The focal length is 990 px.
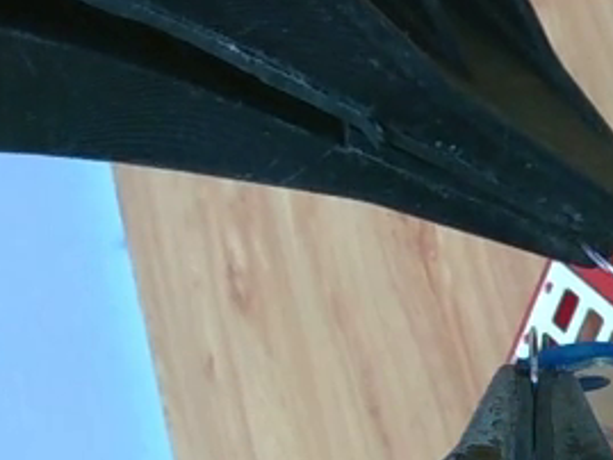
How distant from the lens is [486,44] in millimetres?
138

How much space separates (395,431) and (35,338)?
350 millimetres

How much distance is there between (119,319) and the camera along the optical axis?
81.2 centimetres

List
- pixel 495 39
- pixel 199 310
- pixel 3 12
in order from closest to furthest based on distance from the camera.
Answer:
pixel 3 12
pixel 495 39
pixel 199 310

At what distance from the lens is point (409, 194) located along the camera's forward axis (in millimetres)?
128

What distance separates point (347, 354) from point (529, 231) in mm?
432

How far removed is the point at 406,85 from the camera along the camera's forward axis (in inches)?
4.61

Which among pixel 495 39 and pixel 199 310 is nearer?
pixel 495 39

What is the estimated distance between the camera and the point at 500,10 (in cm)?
14.4

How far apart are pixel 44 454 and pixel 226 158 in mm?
664

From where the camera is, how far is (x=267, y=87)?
123 millimetres

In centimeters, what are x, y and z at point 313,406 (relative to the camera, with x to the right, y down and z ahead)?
(0.6, 10.4, 59.3)

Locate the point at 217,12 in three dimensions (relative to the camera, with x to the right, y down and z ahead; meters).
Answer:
(-0.009, -0.023, 0.111)

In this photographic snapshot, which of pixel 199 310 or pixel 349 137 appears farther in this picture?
pixel 199 310

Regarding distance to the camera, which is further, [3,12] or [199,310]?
[199,310]

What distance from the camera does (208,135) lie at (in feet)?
0.403

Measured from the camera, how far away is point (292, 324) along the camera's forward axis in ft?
2.001

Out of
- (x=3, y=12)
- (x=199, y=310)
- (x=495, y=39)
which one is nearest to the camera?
(x=3, y=12)

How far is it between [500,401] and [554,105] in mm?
43

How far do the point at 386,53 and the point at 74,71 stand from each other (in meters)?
0.033

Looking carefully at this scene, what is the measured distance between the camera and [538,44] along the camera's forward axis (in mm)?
142

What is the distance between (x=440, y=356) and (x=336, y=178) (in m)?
0.374

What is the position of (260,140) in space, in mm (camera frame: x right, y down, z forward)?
(-5, -11, 123)
